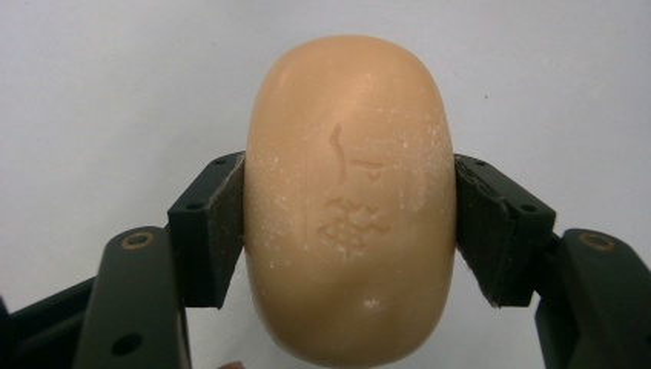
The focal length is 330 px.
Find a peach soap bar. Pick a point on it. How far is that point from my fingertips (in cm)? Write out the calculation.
Where the fingertips would meet: pixel (340, 170), depth ≈ 10.8 cm
Peach soap bar: pixel (350, 196), depth ≈ 7.7 cm
Ahead = object depth - fingertip depth = 7.7 - 10.8 = -3.1 cm
Right of the fingertips ≈ 0.1 cm
Down from the fingertips ≈ 0.7 cm
Straight-line distance = √(ahead² + right² + down²) = √((-3.1)² + 0.1² + 0.7²) = 3.2 cm
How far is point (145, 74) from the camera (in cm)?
17.2
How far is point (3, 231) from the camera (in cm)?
15.7
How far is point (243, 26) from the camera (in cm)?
17.8
